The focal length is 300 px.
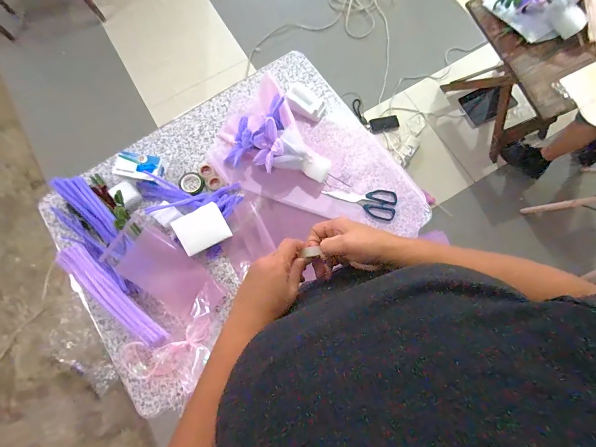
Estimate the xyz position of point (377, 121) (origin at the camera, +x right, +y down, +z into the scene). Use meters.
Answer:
(0.407, -0.525, 1.562)

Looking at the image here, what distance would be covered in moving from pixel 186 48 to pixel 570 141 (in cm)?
196.8

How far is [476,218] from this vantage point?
1.458m

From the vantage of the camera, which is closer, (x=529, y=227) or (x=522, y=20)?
(x=522, y=20)

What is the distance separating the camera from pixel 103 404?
1.328m

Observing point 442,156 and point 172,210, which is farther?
point 442,156

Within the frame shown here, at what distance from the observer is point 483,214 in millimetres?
1459

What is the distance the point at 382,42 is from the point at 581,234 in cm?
134.2

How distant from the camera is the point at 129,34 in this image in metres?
1.709

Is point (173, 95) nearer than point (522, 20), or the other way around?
point (522, 20)

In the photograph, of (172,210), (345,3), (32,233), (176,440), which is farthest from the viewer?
(345,3)

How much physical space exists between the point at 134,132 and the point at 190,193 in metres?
1.044

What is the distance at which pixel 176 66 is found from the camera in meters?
1.666

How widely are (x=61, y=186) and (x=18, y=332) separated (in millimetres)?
1129

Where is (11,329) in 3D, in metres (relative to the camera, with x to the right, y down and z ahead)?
(-1.276, 0.473, 1.355)

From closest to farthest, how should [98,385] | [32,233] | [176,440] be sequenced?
[176,440]
[98,385]
[32,233]

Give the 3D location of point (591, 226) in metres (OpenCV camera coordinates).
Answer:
(1.234, 0.013, 1.280)

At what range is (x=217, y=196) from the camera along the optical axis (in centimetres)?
74.4

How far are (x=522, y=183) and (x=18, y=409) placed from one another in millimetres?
2502

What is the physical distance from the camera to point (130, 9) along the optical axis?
179.1cm

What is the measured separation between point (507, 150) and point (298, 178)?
1.207m

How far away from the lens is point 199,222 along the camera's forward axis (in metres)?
0.680

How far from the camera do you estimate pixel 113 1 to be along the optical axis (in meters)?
1.792
